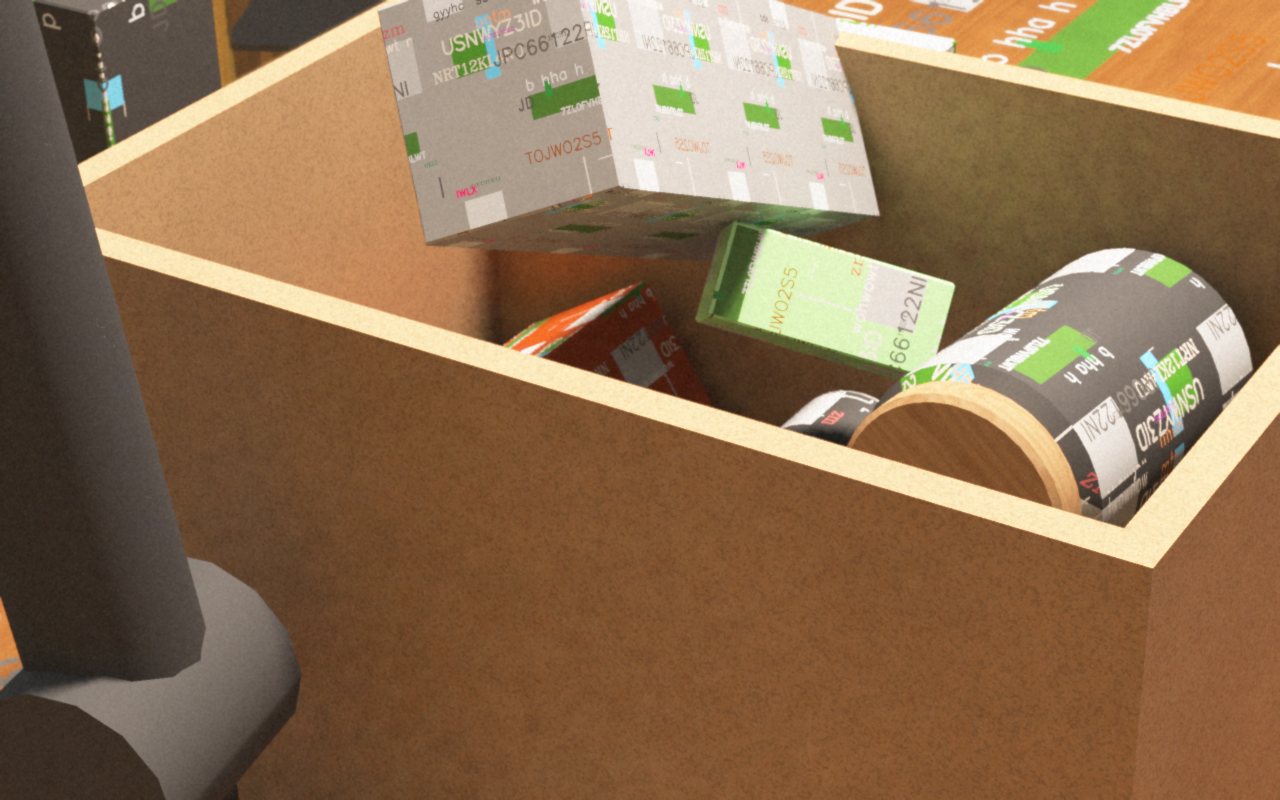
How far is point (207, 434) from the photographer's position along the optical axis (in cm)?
77.2

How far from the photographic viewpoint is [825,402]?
888mm

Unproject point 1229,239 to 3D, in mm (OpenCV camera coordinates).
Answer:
(192, -52, 840)

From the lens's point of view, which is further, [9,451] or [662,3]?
[662,3]

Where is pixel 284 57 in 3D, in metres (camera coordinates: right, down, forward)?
(-0.123, -0.118, 0.891)

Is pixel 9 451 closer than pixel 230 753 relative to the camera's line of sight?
Yes

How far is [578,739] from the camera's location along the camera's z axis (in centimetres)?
74.2

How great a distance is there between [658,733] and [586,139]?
16.7 cm

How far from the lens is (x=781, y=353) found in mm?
963

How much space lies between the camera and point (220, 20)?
2.171 meters

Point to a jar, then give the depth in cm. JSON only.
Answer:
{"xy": [1073, 388], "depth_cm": 75.8}

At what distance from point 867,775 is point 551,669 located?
101mm

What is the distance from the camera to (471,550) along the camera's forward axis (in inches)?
28.81

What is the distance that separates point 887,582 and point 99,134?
1.573 ft

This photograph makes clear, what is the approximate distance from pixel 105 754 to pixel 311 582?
4.17 inches

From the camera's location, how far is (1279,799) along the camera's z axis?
0.780 m

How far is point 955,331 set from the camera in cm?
91.5

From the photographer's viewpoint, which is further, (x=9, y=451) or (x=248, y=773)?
(x=248, y=773)
